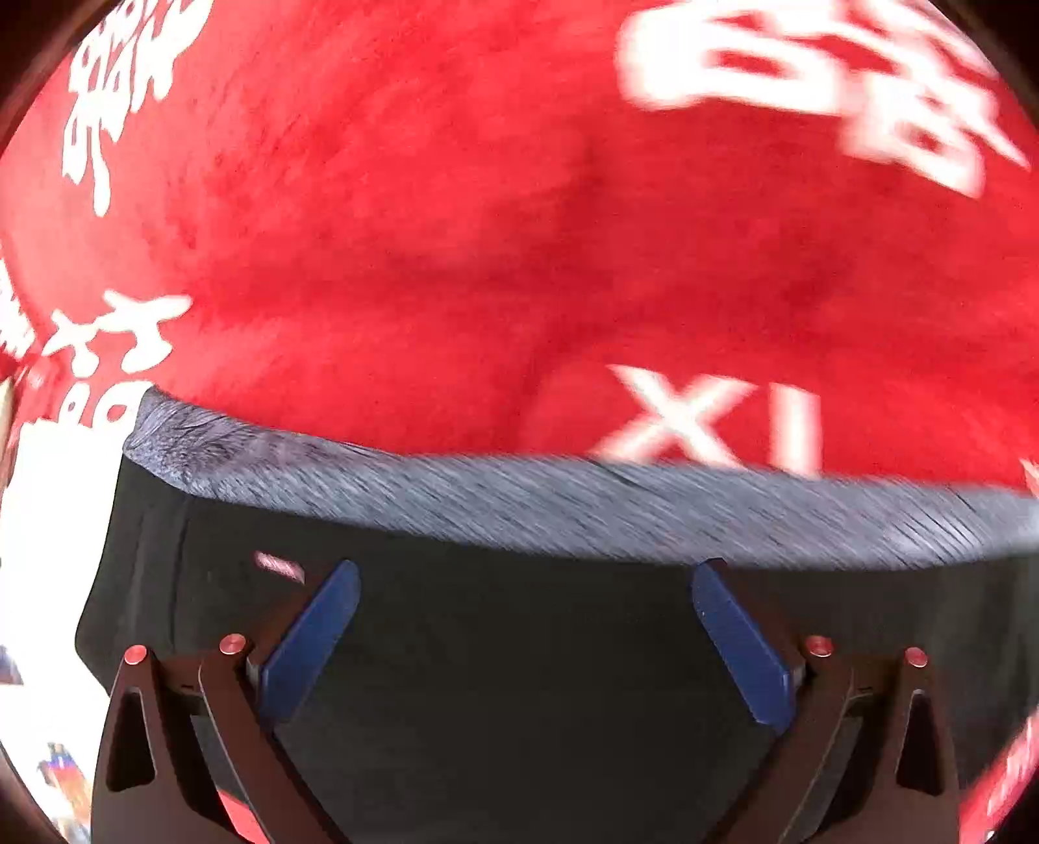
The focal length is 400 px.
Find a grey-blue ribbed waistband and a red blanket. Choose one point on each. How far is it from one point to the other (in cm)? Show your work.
Grey-blue ribbed waistband: at (585, 507), depth ≈ 13.0 cm
Red blanket: at (423, 228), depth ≈ 14.0 cm
Gap in the image plane ≈ 12.3 cm
Depth gap = 14.0 - 13.0 = 1.0 cm
Straight-line distance = √(gap in the image plane² + depth gap²) = √(12.3² + 1.0²) = 12.3 cm
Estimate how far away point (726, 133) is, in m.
0.08
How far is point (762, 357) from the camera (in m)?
0.17
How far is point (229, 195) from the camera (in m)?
0.12
